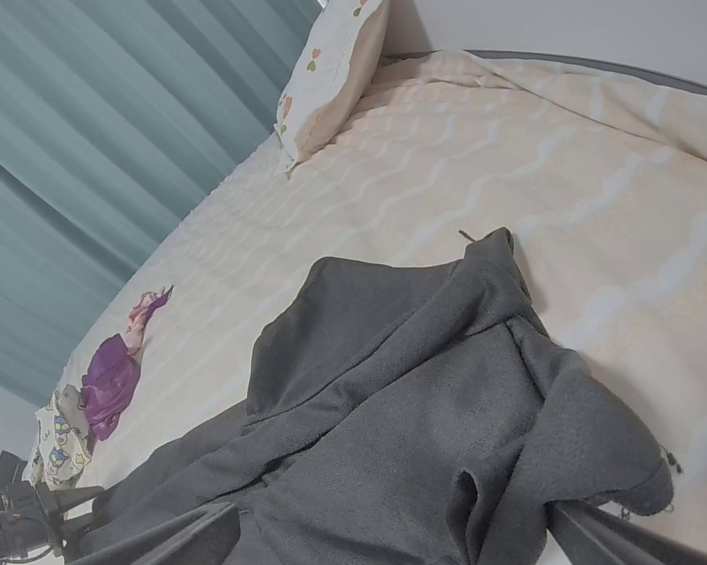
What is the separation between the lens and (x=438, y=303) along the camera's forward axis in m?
0.167

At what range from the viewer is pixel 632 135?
20.7 cm

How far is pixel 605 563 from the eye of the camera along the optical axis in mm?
44

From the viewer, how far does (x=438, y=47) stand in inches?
21.86

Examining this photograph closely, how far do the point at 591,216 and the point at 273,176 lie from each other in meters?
0.634

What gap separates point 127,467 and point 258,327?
0.276 metres

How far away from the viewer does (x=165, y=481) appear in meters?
0.228

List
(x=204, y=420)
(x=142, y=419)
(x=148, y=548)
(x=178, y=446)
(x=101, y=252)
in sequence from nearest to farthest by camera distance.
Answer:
(x=148, y=548) < (x=178, y=446) < (x=204, y=420) < (x=142, y=419) < (x=101, y=252)

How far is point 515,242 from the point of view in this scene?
7.98 inches

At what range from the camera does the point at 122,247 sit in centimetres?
158.5

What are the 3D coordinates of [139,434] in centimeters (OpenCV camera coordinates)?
(-29.6, 19.3, 37.7)

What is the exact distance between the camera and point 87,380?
508 millimetres

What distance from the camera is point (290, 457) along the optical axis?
18.0 centimetres

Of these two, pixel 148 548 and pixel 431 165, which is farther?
pixel 431 165

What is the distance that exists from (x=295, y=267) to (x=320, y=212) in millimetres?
93

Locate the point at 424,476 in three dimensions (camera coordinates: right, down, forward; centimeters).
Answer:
(3.0, 8.2, 12.4)

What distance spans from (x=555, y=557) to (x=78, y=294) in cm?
224.8

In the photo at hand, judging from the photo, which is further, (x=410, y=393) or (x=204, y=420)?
(x=204, y=420)

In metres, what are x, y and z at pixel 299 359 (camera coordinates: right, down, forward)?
(-0.041, 0.056, 0.241)

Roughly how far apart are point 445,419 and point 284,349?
0.483 ft

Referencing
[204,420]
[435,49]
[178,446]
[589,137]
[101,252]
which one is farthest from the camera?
[101,252]

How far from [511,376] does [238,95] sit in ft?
5.375
